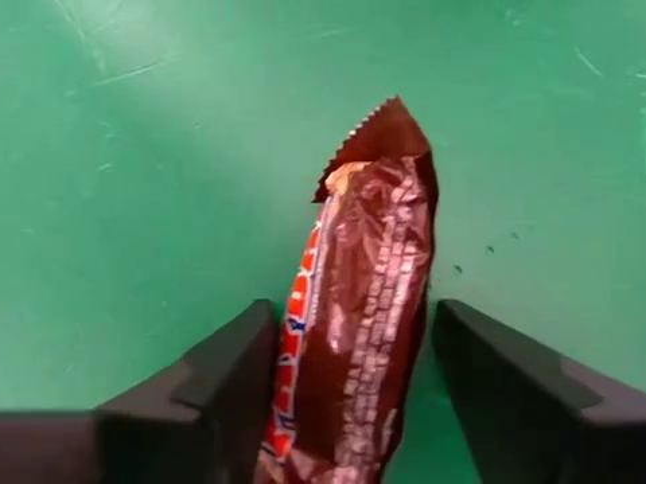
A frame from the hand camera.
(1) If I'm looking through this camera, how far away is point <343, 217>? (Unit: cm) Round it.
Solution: Point <343, 217> lies at roughly 9 cm from the camera.
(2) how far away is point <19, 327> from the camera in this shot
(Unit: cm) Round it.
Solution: Point <19, 327> lies at roughly 11 cm from the camera.
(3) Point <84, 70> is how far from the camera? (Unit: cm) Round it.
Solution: The z-distance from the camera to point <84, 70> is 12 cm.
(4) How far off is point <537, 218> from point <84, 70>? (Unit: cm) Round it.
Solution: Point <537, 218> lies at a distance from point <84, 70> of about 13 cm.
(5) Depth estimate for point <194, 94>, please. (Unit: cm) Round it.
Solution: Measured from the camera, point <194, 94> is 12 cm away.
